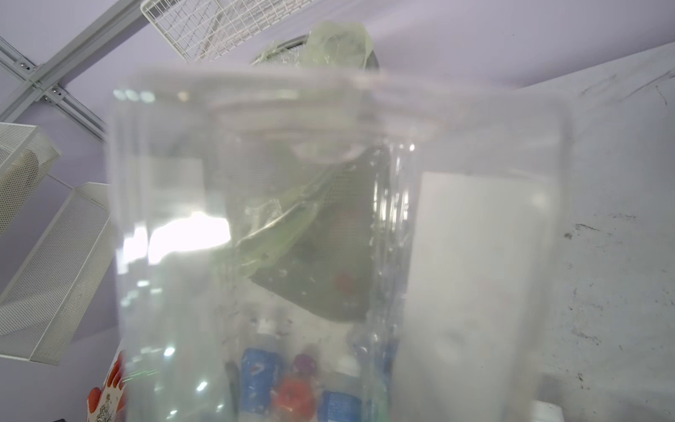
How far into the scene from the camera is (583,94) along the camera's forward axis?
47.4cm

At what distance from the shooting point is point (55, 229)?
540 mm

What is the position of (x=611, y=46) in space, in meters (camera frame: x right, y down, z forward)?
(0.428, -0.243, 0.490)

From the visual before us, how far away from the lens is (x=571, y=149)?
0.44m

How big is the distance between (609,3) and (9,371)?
3.768 ft

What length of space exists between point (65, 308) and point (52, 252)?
16.7 centimetres

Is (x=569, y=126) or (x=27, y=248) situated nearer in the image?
(x=569, y=126)

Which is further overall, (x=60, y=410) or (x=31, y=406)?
(x=60, y=410)

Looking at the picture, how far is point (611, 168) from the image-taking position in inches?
15.89

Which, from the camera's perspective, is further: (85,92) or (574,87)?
(85,92)

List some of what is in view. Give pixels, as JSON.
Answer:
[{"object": "clear bottle", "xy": [340, 252]}]

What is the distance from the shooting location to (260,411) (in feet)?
0.58

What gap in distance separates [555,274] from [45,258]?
0.86m

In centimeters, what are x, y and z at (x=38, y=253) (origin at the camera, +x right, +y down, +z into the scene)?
(-59.8, 7.9, 51.1)

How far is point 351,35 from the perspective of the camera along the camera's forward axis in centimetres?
25.8

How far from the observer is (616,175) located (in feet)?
1.30

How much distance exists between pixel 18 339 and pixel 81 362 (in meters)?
0.14

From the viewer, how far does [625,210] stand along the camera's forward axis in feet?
1.22
